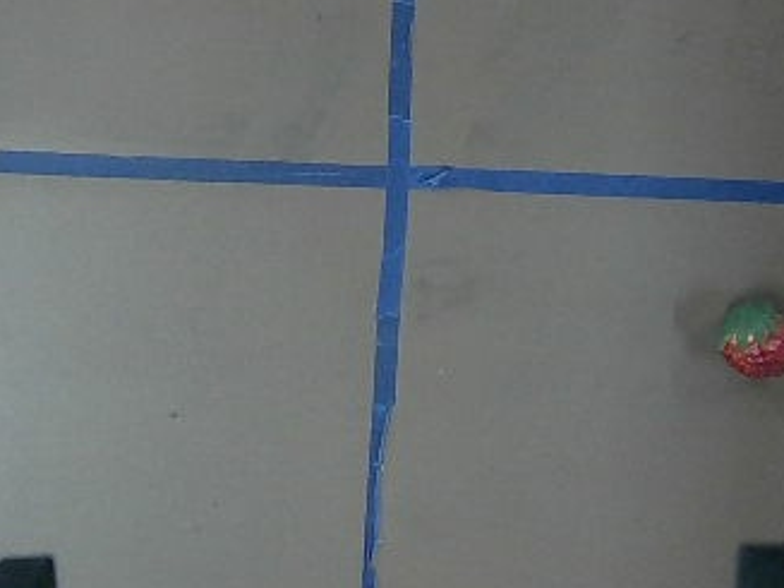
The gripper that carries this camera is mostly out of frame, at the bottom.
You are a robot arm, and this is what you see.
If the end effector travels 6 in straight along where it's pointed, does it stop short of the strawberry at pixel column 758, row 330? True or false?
True
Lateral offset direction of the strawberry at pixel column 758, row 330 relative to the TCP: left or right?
Right
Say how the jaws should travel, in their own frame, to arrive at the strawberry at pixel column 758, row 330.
Right: 6.9 in / down: 1.5 in / forward: 12.2 in
